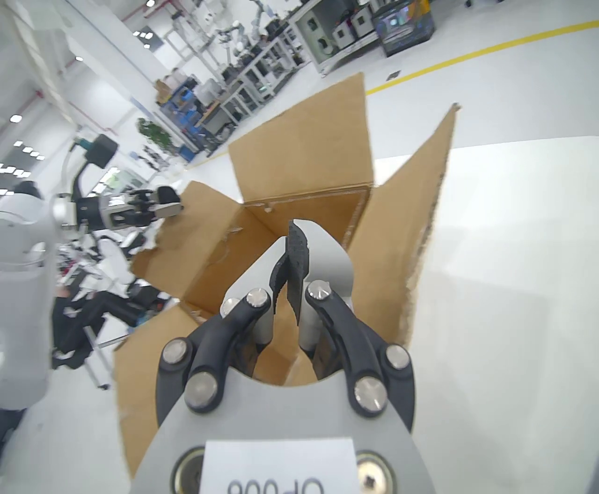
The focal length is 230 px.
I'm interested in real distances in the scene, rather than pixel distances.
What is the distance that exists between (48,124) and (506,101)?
7907 millimetres

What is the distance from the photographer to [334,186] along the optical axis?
11.45 inches

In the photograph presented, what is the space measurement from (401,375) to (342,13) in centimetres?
402.4

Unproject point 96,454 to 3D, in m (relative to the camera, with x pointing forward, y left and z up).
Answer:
(1.524, 1.477, -1.599)

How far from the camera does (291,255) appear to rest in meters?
0.114

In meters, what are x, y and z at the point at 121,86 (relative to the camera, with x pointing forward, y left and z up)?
(4.584, 3.693, 3.385)

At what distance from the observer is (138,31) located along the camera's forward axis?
4961mm

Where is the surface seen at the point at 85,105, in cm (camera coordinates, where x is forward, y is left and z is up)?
(498.0, 492.1, 328.2)

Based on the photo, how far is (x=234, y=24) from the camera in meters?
4.176

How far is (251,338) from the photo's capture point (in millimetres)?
81

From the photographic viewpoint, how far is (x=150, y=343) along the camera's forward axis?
12.31 inches

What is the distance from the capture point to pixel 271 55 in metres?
4.408

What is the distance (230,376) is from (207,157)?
6.009 meters

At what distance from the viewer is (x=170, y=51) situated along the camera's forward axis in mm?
4935

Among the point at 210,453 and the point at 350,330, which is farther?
the point at 350,330

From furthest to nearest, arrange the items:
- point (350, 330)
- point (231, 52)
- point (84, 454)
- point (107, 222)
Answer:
point (231, 52)
point (84, 454)
point (107, 222)
point (350, 330)

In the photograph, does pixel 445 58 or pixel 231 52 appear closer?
pixel 445 58

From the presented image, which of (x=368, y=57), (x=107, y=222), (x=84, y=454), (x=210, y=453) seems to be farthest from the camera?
(x=368, y=57)

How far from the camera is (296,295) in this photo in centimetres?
10.7

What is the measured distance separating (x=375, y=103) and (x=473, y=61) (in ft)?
2.435

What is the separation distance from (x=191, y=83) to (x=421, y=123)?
5.353m

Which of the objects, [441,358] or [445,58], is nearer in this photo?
[441,358]

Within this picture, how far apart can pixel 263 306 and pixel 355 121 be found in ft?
0.785
